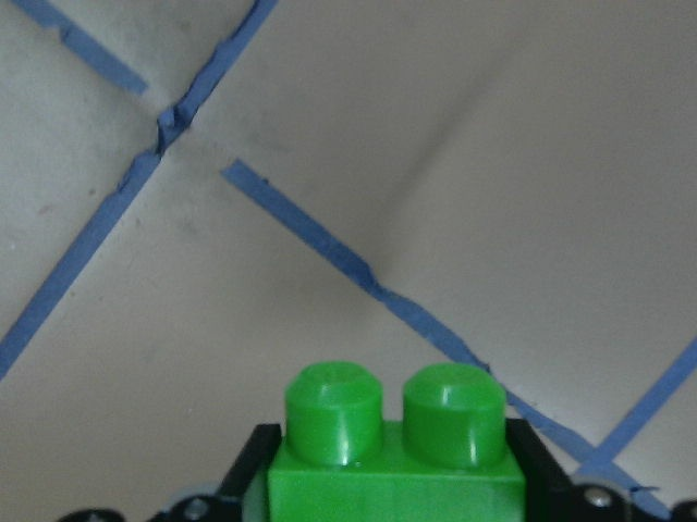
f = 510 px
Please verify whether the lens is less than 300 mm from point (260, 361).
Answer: Yes
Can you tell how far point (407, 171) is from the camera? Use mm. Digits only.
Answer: 213
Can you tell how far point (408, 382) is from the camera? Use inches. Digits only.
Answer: 5.4
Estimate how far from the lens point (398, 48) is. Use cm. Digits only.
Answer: 20.6
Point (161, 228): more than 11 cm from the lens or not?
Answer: Yes
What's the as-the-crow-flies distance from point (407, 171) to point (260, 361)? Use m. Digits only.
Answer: 0.105
